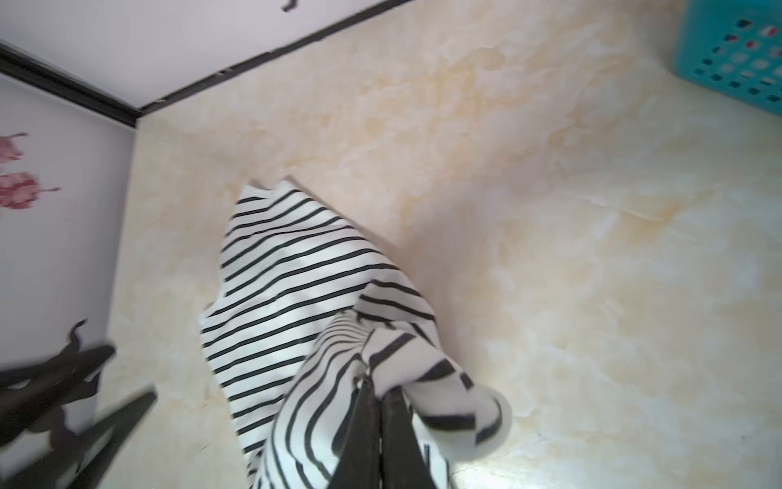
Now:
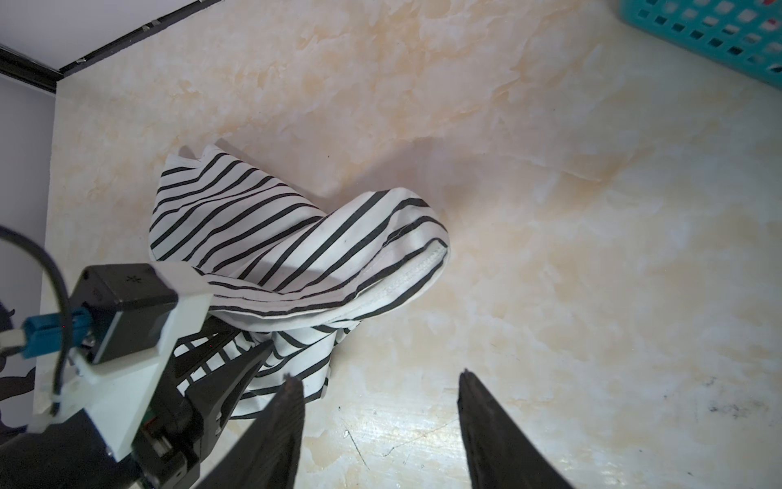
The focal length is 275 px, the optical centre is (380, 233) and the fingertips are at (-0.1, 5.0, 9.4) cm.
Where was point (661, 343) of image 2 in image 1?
[734, 382]
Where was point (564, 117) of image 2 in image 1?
[621, 160]
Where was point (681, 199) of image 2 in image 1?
[747, 240]
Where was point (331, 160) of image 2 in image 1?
[391, 193]
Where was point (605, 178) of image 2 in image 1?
[666, 218]
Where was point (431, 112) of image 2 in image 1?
[489, 153]
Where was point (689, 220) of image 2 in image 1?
[756, 261]
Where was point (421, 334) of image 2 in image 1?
[481, 360]
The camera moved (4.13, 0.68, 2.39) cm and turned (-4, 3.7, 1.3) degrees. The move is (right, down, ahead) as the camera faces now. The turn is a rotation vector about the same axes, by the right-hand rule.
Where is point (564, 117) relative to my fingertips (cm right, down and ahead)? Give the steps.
Match in image 1: (621, 160)
Lens distortion: small
Corrected for the turn = (621, 160) rotated by (4, -3.7, -1.3) degrees = (594, 138)
Shift in x = 594 - 564 = 30 px
Pixels from centre = 594 - 380 = 214 px
Depth = (focal length * move right - pixels from centre * move ahead) / shift = (275 * 4.13 - 214 * 2.39) / 30 = (1135.75 - 511.46) / 30 = 624.29 / 30 = 20.8 cm
Right of the camera ≈ 14.0 cm
Down from the camera ≈ -8.2 cm
Offset = (right, down, depth) - fingertips = (14.0, -8.2, 20.8) - (-0.1, 5.0, 9.4) = (14.1, -13.2, 11.4) cm
Is that point where the fingertips would close? no
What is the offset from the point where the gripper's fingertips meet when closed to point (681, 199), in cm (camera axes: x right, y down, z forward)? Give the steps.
Match in image 1: (747, 240)
Lens distortion: small
Corrected for the turn = (747, 240) rotated by (4, -3.7, -1.3) degrees = (702, 213)
Shift in x = 702 - 681 = 21 px
Pixels from centre = 702 - 380 = 322 px
Depth = (focal length * move right - pixels from centre * move ahead) / shift = (275 * 4.13 - 322 * 2.39) / 21 = (1135.75 - 769.58) / 21 = 366.17 / 21 = 17.4 cm
Right of the camera ≈ 19.2 cm
Down from the camera ≈ -2.0 cm
Offset = (right, down, depth) - fingertips = (19.2, -2.0, 17.4) - (-0.1, 5.0, 9.4) = (19.3, -7.0, 8.0) cm
Is that point where the fingertips would close? no
